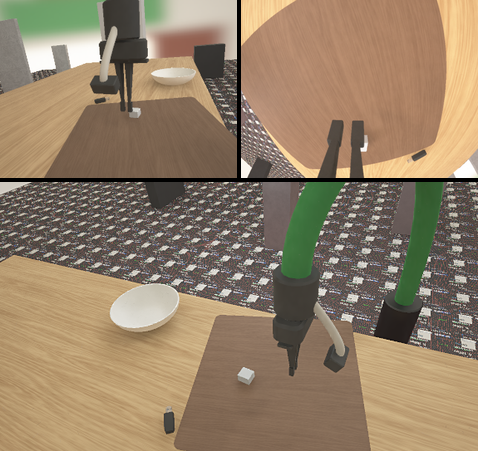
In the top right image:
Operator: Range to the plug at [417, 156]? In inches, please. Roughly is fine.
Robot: 9 in
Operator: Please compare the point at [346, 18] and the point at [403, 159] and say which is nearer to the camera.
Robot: the point at [346, 18]
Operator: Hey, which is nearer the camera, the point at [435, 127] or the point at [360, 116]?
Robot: the point at [360, 116]
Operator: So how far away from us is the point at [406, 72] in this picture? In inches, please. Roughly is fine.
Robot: 6 in
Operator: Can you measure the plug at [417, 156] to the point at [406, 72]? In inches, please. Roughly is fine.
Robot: 9 in
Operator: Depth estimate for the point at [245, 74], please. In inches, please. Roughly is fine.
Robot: 5 in
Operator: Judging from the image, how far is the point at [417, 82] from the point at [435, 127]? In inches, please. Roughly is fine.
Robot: 5 in
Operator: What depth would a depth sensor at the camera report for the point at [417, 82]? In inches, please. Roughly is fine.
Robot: 6 in
